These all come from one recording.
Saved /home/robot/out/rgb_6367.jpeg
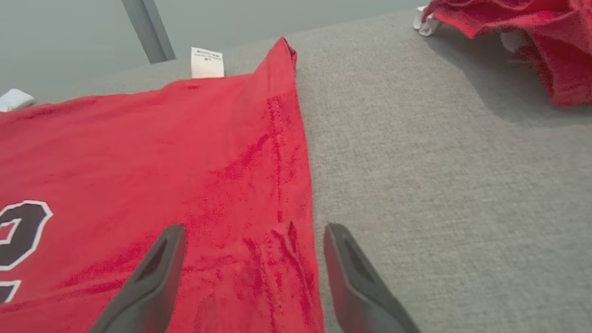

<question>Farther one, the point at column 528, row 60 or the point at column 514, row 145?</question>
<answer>The point at column 528, row 60</answer>
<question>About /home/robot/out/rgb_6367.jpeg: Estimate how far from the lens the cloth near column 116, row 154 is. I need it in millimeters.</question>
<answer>About 207 millimeters</answer>
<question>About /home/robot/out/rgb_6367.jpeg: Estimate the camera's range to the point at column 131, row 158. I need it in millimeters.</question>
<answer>About 201 millimeters</answer>
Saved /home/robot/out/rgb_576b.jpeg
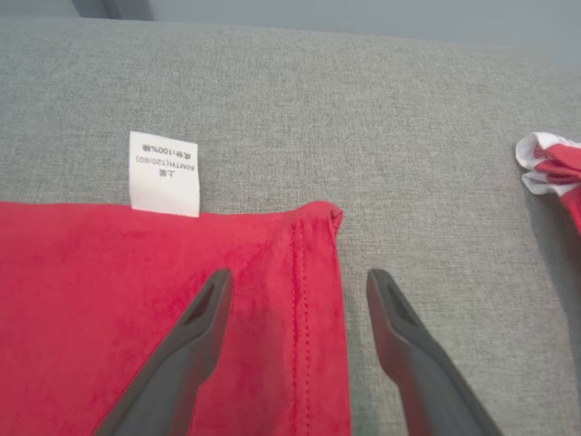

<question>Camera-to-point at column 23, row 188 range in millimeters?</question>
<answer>About 140 millimeters</answer>
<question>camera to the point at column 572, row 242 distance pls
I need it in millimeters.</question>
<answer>About 156 millimeters</answer>
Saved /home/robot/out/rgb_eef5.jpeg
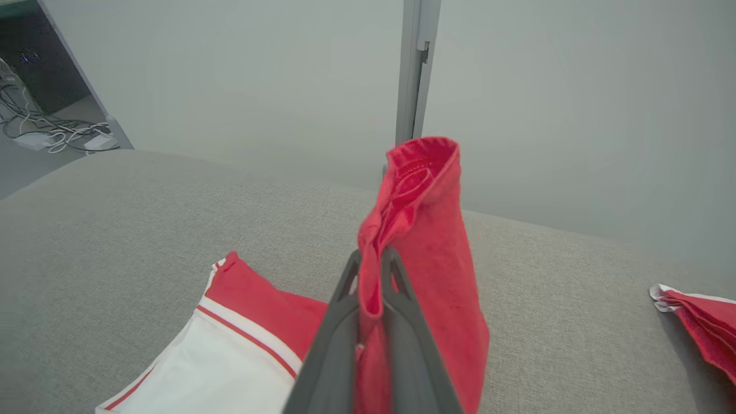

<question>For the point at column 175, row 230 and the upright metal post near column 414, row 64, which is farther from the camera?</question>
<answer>The upright metal post near column 414, row 64</answer>
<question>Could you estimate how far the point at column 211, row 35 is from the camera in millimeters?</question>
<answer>About 631 millimeters</answer>
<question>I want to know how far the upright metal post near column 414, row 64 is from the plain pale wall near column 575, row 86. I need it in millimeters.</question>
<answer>About 279 millimeters</answer>
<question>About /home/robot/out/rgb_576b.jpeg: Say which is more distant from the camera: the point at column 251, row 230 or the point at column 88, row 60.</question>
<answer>The point at column 88, row 60</answer>
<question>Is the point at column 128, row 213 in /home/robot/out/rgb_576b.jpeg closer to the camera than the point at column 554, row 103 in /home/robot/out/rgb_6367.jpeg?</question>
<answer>Yes</answer>
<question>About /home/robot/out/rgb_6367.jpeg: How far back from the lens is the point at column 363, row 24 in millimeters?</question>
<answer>About 342 millimeters</answer>
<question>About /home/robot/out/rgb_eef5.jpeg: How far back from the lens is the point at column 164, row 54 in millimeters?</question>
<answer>About 700 millimeters</answer>
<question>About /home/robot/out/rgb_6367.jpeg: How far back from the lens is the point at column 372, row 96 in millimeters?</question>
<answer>About 227 millimeters</answer>
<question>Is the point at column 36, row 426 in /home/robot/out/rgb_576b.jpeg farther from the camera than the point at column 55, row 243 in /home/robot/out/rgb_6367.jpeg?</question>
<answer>No</answer>
